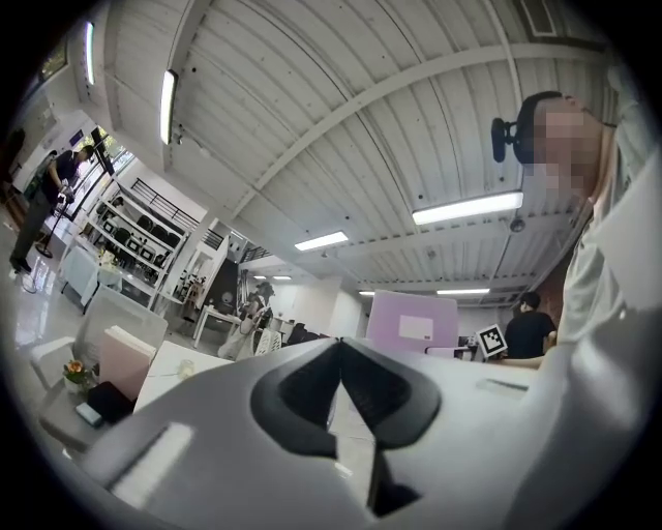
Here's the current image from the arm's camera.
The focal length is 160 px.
Q: Let me know the depth of point (460, 288). Use feet.
A: 10.3
Q: Let me know the depth of point (267, 265). Use feet.
A: 18.0
Q: Let me know the depth of point (236, 172). Use feet.
A: 6.9
Q: Let me know the depth of point (452, 348). Use feet.
A: 1.0
Q: Let me know the depth of point (287, 312). Use feet.
A: 17.0
Q: Let me know the depth of point (321, 179). Use feet.
A: 6.5
Q: How far does the camera sit from point (415, 152) in feet?
A: 4.3
Q: Estimate the real-world distance between point (236, 172) and point (460, 288). Use feet.
A: 17.2
